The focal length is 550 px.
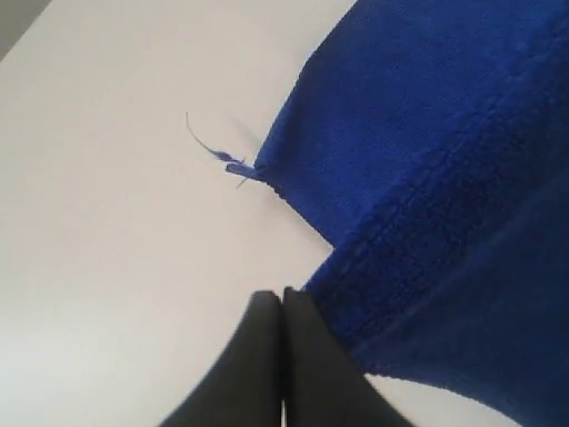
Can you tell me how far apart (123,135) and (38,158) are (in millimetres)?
76

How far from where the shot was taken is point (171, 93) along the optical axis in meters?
0.370

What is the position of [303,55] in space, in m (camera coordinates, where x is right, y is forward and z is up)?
(0.012, 0.339, 0.099)

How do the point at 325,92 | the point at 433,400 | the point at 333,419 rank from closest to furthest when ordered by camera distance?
the point at 333,419 < the point at 433,400 < the point at 325,92

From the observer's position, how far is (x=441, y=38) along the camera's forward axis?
30.5 cm

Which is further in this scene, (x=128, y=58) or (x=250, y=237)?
(x=128, y=58)

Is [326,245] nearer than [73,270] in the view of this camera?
Yes

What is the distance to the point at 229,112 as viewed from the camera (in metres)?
0.350

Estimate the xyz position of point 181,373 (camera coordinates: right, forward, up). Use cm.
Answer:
(-6.1, 33.1, -9.4)

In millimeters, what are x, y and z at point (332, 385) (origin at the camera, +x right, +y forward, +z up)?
(7, 81, -25)

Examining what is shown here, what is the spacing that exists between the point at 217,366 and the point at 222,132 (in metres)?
0.275

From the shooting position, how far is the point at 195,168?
352 millimetres

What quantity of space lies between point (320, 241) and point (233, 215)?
58 mm

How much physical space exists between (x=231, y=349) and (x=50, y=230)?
0.334 metres

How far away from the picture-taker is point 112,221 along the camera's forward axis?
36.9 centimetres

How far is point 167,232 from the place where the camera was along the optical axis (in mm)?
351

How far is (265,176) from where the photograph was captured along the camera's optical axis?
0.316 m

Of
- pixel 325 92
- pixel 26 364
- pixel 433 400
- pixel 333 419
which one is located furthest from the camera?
pixel 26 364

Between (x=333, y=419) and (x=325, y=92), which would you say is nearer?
(x=333, y=419)

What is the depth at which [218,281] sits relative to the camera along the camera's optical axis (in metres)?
0.332

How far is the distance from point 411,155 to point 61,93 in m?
0.268

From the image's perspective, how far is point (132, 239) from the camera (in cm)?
36.0

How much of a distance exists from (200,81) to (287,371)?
0.300m
